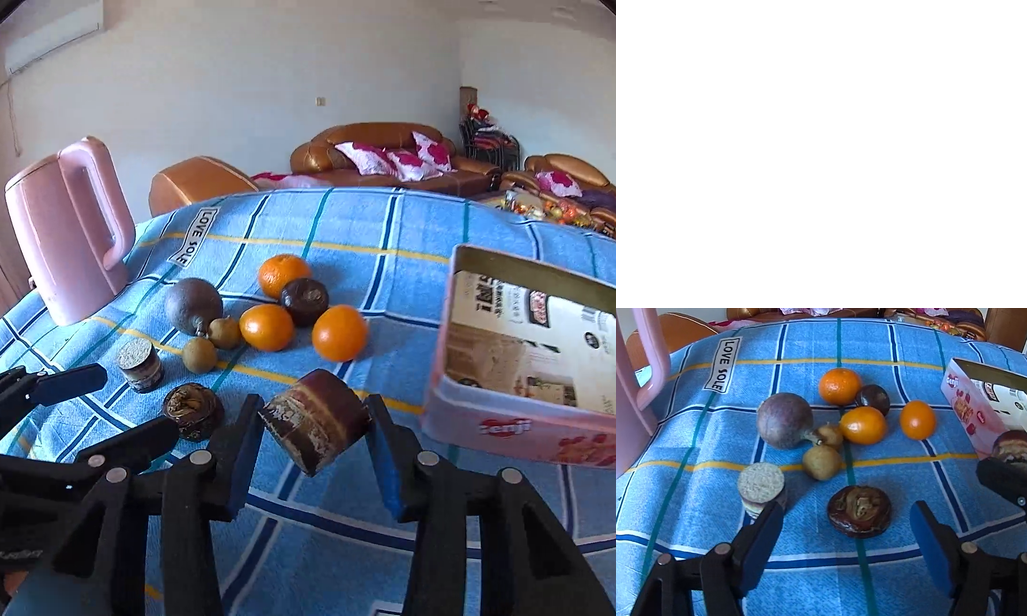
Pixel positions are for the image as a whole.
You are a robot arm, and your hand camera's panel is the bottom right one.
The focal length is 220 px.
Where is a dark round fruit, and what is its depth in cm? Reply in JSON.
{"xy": [872, 398], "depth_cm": 21.1}
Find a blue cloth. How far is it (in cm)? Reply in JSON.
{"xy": [817, 590], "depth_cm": 10.7}
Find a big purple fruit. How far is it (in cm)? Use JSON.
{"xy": [784, 425], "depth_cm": 15.9}
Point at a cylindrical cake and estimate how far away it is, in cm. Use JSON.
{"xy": [761, 488], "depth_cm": 12.8}
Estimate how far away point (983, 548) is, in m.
0.124
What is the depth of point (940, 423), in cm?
22.6
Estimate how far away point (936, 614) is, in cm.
9.3
